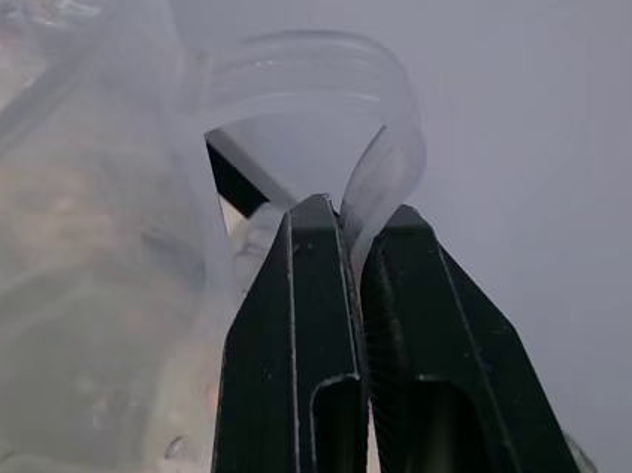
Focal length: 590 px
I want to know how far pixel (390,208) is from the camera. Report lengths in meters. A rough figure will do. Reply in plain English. From the viewpoint of this photo, pixel (390,208) is 0.08 m away.
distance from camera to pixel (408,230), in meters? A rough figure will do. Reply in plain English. Along the camera's viewing axis, pixel (408,230) is 0.08 m out.
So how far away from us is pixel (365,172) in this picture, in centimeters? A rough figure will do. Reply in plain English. Measured from the camera, pixel (365,172) is 9 cm away.
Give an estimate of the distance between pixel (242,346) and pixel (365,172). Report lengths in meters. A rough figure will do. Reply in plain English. The distance separating pixel (242,346) and pixel (365,172) is roughly 0.03 m.
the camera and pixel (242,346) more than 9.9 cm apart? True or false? false
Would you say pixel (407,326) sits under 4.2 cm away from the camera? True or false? false
